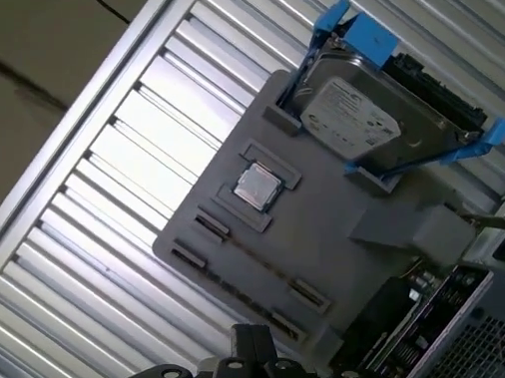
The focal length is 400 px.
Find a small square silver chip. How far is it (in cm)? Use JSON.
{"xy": [257, 188], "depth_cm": 34.8}
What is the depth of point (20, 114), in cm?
112.1
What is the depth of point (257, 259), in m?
0.361
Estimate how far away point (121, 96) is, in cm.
36.1
